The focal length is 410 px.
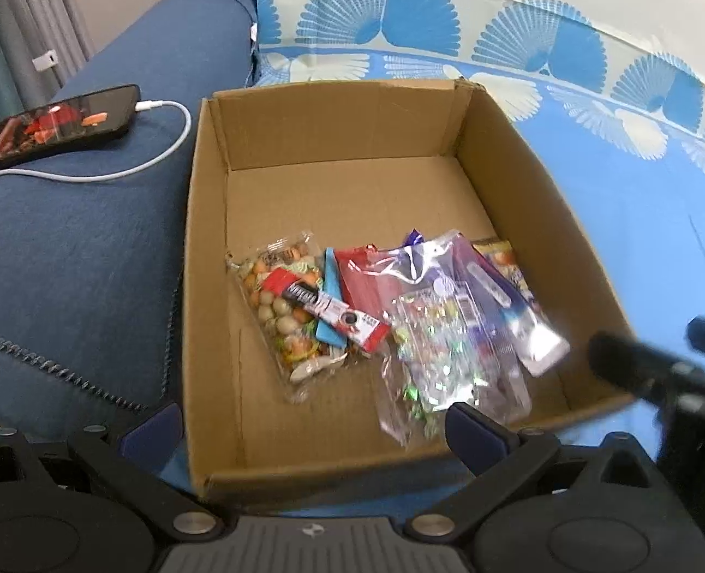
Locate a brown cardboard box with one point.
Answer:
(213, 280)

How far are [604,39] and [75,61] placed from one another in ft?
3.693

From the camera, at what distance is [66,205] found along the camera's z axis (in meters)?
0.233

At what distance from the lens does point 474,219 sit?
0.408 metres

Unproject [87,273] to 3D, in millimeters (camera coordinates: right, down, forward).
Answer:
(-175, -11, 228)

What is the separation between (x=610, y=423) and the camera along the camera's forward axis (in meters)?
0.316

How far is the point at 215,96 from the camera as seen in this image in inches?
13.65

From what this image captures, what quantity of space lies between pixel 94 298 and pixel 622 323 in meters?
0.357

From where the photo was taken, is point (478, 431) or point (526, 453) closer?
point (526, 453)

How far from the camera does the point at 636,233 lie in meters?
0.453

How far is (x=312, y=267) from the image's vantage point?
1.128 ft

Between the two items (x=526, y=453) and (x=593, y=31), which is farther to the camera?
(x=593, y=31)

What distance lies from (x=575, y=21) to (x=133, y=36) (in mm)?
707

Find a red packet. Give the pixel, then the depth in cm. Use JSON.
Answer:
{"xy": [362, 280], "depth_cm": 32.5}

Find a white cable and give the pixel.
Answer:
(149, 163)

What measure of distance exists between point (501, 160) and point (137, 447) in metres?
0.384

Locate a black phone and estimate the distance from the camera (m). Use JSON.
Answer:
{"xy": [56, 126], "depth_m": 0.255}

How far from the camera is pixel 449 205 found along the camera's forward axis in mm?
417

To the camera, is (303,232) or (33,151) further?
(303,232)

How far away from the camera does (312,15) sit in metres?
0.551

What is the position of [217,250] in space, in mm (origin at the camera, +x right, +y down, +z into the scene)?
(-111, -31, 322)
